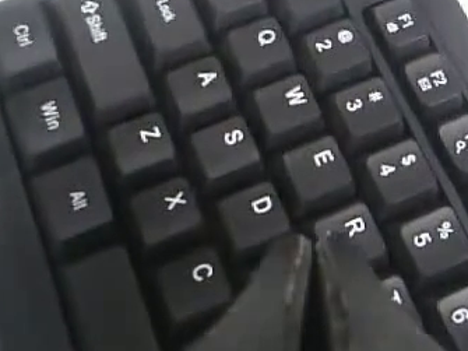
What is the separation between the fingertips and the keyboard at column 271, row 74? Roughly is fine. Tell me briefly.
The keyboard lies roughly 8 centimetres from the fingertips.
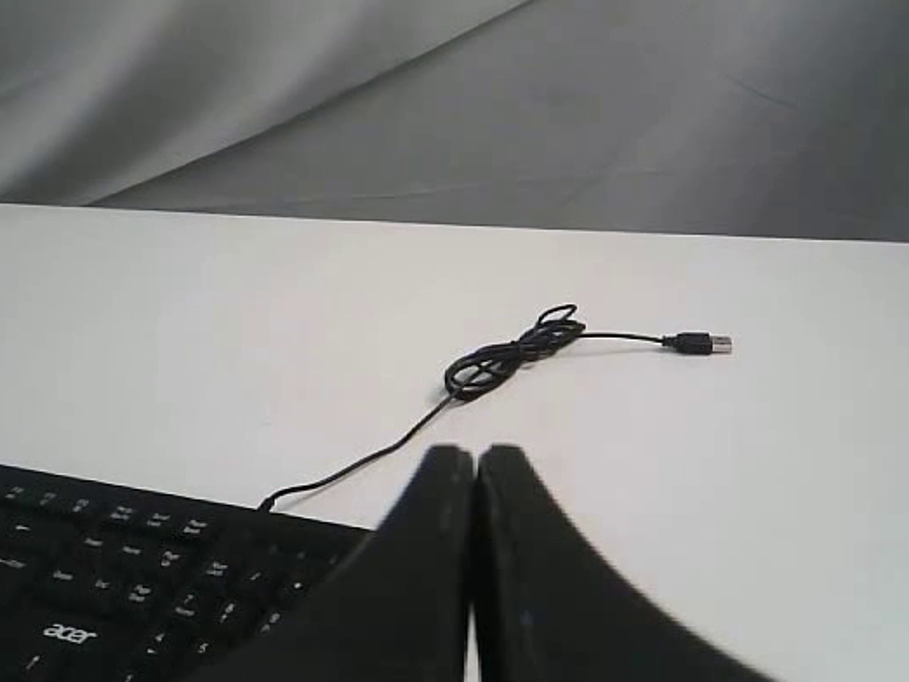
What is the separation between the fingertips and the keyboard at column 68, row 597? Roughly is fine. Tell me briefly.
The keyboard lies roughly 29 centimetres from the fingertips.
